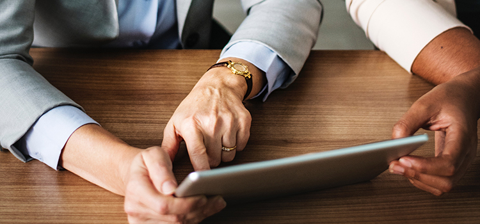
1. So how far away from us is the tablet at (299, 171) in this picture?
13.2 in
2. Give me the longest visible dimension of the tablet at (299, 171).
9.3 in
